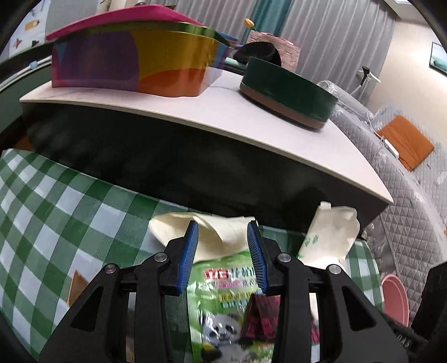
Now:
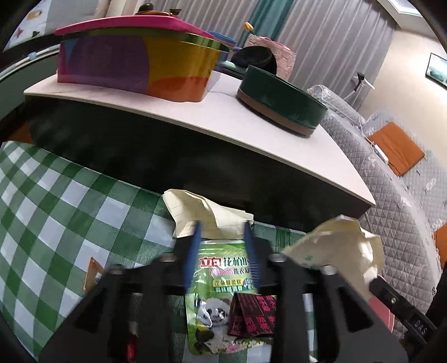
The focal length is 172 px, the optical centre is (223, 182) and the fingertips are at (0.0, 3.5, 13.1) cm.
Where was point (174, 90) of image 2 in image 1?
[168, 85]
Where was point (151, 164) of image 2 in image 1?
[147, 166]
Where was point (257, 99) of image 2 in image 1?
[261, 92]
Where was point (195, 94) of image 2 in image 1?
[191, 88]
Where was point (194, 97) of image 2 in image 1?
[190, 91]
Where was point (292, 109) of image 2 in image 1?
[300, 101]
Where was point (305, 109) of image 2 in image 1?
[313, 101]
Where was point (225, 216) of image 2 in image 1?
[228, 227]
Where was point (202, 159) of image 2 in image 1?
[200, 158]
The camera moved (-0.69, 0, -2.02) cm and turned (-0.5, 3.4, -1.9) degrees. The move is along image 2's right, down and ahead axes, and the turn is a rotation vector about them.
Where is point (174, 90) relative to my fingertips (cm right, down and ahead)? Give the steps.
In image 1: (168, 85)
Lens distortion: too large to triangulate
Depth ≈ 15.1 cm
Right of the camera ≈ -5.0 cm
Down from the camera ≈ -9.3 cm
From the fingertips = (right, down, depth) − fingertips = (-5.0, -9.3, 15.1) − (0.0, 3.5, 13.1) = (-5.0, -12.8, 2.0) cm
Between the fingers? no
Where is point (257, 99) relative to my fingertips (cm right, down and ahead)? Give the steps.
In image 1: (261, 92)
Lens distortion: too large to triangulate
Depth ≈ 20.6 cm
Right of the camera ≈ 4.5 cm
Down from the camera ≈ -10.9 cm
From the fingertips = (right, down, depth) − fingertips = (4.5, -10.9, 20.6) − (0.0, 3.5, 13.1) = (4.5, -14.4, 7.5) cm
Between the fingers? no
